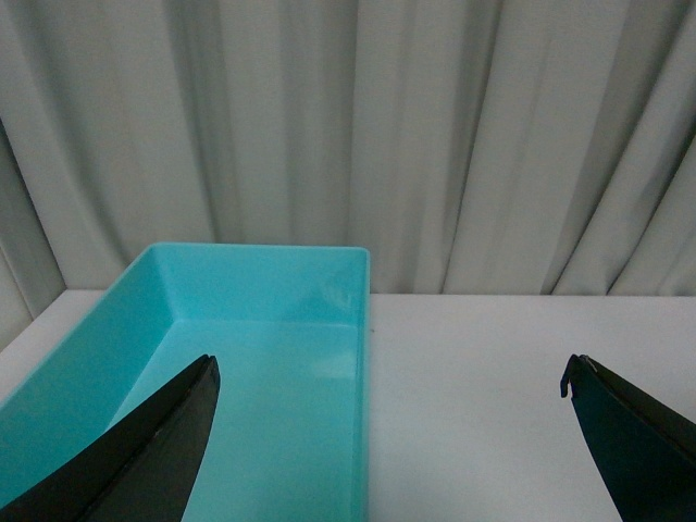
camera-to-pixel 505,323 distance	52.9 centimeters
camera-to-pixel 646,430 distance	7.7 centimeters
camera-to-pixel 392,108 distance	43.5 centimeters
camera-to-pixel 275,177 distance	48.0 centimeters
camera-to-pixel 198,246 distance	46.8 centimeters
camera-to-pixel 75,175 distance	47.8 centimeters
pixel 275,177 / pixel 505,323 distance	32.3 centimeters
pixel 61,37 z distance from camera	41.3 centimeters
